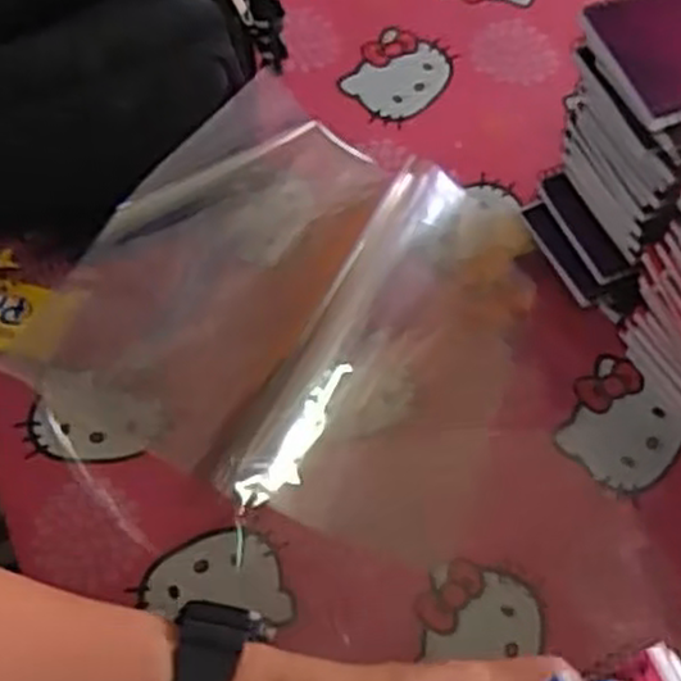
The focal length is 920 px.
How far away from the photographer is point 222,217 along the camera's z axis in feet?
2.048

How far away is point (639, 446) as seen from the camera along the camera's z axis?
0.539 metres

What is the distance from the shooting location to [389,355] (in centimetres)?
57.4

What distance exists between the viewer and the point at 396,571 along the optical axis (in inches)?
19.77

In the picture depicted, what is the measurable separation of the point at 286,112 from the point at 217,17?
0.286ft

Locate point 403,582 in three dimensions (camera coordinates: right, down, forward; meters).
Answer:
(0.035, 0.135, 0.497)

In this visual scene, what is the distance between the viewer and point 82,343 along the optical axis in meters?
0.585

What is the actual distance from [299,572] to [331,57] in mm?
398

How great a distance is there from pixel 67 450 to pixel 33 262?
13.7 centimetres

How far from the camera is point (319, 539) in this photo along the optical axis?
0.510 m

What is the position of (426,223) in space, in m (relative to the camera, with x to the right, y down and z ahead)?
(0.057, -0.074, 0.626)

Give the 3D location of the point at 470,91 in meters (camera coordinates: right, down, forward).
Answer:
(0.095, -0.176, 0.702)

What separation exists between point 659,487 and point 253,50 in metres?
0.364

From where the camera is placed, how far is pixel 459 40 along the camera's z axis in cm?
72.8

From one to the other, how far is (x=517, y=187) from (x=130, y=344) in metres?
0.284

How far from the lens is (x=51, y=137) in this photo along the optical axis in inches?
22.83

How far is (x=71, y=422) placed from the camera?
0.557 metres
